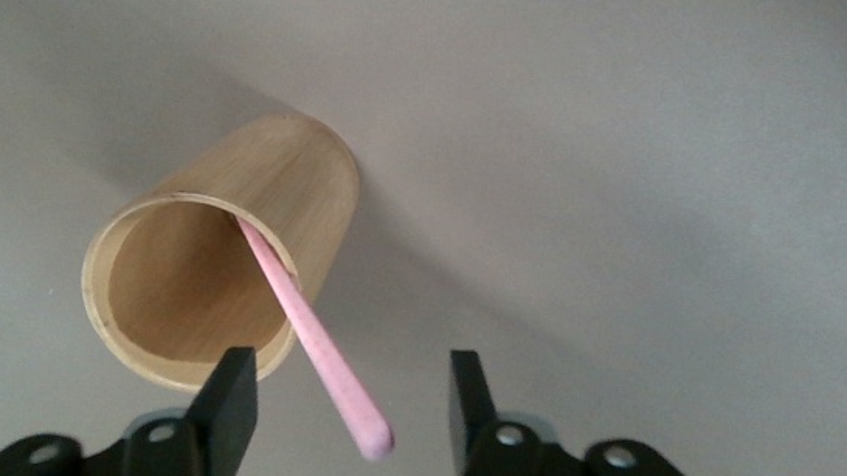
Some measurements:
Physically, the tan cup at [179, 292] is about 14 centimeters in length.
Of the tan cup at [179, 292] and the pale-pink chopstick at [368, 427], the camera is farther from the tan cup.
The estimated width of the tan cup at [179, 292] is 7 centimeters.
